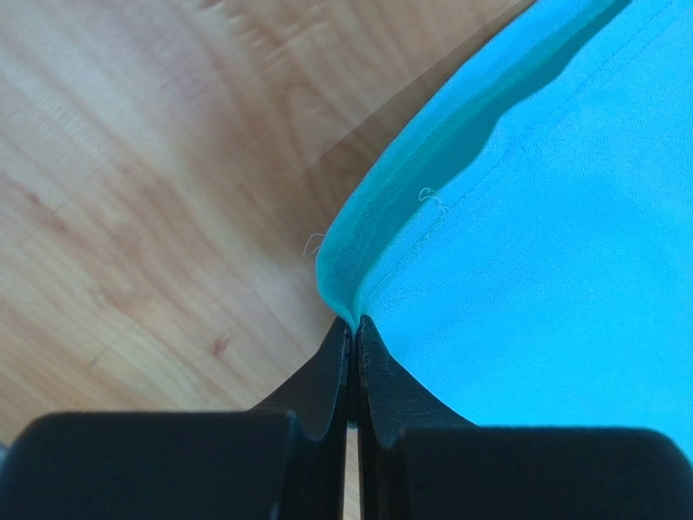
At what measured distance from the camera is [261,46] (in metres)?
0.13

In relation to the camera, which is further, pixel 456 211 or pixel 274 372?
pixel 274 372

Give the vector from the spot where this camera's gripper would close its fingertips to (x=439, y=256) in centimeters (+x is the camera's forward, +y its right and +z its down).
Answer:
(1.9, 3.1, -2.2)

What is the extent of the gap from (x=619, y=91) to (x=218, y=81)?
5.06 inches

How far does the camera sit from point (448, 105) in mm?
147

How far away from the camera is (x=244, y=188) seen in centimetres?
15.0

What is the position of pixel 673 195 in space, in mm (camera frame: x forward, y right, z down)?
(173, 123, -24)

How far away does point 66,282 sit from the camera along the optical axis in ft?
0.50

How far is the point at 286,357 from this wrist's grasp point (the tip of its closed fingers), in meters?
0.05

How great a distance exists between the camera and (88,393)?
17.5 cm

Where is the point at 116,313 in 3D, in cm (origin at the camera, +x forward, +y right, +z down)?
(16.2, -7.9, 1.8)

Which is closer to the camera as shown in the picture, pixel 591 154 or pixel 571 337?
pixel 591 154

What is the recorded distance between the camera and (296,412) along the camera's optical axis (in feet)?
0.25

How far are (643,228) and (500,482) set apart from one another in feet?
0.60

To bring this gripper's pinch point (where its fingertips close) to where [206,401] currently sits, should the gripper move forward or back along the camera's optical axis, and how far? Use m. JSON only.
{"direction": "forward", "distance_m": 0.039}

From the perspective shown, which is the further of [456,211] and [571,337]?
[571,337]

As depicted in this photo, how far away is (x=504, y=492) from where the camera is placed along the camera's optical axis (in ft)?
0.10

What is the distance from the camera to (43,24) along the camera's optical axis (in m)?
0.12

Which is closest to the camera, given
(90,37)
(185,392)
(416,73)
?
(90,37)

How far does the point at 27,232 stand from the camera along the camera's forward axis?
0.14 metres

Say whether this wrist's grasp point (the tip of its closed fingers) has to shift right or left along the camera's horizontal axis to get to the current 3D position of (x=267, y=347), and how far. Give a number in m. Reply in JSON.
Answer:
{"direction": "left", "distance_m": 0.033}

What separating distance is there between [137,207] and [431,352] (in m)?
0.12

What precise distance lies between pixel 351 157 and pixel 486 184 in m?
0.05

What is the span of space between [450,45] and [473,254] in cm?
7.1

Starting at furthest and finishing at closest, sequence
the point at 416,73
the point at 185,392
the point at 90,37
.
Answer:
1. the point at 185,392
2. the point at 416,73
3. the point at 90,37

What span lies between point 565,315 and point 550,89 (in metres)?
0.09

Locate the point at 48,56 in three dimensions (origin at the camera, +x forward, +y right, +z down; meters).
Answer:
(0.123, -0.078, -0.053)
